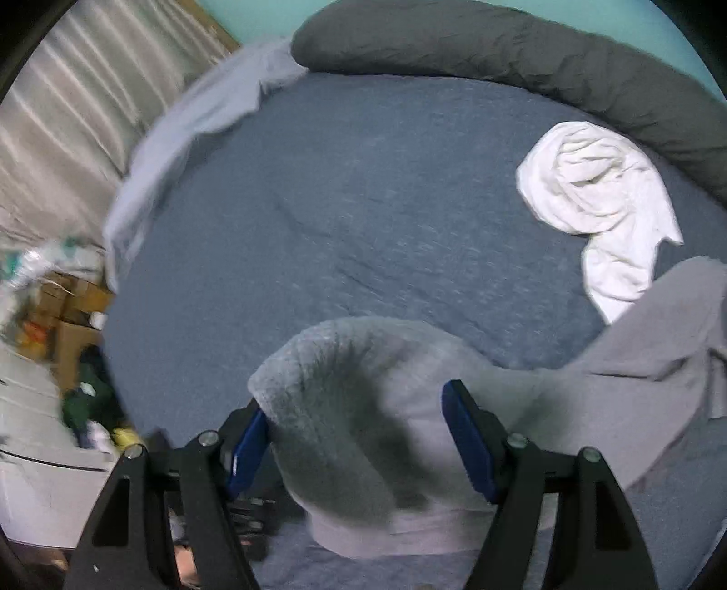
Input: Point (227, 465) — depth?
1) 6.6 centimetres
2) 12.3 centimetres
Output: 1
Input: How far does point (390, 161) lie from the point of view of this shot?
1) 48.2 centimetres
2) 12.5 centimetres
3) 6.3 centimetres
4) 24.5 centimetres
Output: 1
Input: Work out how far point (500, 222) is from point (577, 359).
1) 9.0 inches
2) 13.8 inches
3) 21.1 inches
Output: 1
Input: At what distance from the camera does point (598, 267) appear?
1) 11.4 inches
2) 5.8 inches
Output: 1
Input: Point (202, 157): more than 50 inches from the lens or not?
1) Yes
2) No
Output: 2
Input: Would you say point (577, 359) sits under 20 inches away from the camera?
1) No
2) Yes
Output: 2
